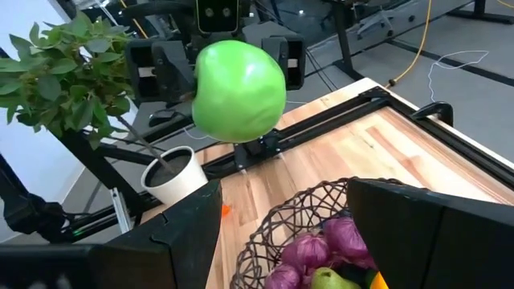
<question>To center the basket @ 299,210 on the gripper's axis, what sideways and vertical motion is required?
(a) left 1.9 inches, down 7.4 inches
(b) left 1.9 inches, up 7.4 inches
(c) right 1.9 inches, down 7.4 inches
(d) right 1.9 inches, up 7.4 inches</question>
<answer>(c) right 1.9 inches, down 7.4 inches</answer>
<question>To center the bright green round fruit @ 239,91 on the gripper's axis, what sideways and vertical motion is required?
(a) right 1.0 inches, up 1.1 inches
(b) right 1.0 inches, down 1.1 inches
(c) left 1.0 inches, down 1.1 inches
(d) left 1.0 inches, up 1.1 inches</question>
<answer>(d) left 1.0 inches, up 1.1 inches</answer>
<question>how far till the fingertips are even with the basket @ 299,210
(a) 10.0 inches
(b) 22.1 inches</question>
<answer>(a) 10.0 inches</answer>
